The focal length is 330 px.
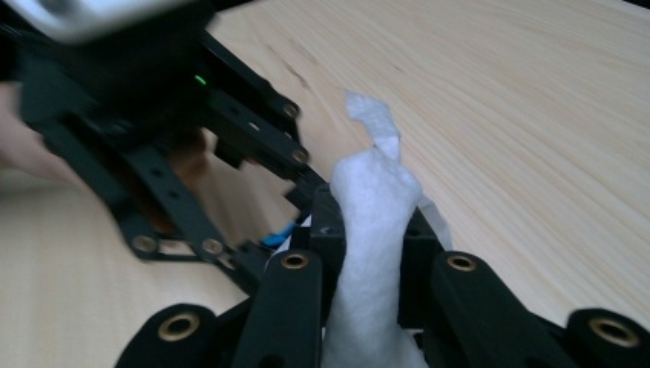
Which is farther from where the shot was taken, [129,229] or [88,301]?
[88,301]

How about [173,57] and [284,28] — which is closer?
[173,57]

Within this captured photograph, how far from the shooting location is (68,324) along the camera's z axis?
0.182 meters

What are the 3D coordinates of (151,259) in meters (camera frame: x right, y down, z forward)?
(-0.062, 0.027, 0.118)

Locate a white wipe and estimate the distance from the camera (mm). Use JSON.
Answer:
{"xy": [374, 230], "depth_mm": 74}

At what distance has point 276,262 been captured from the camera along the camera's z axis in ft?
0.220

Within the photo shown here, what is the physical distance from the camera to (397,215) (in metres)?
0.078

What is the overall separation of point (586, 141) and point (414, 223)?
219 millimetres

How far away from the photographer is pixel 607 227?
188 millimetres

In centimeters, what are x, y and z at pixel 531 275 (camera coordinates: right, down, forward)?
(11.0, 4.9, 17.6)

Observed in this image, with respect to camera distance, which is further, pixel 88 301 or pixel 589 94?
pixel 589 94

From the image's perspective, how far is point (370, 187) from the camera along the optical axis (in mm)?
86

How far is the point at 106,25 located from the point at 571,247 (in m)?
0.230

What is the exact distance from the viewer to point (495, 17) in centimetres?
34.3

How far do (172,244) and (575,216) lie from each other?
21.6cm

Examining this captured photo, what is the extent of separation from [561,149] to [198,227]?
0.775 feet

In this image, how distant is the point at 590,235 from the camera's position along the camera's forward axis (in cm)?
18.6

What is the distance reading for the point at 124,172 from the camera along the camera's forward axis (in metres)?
0.126
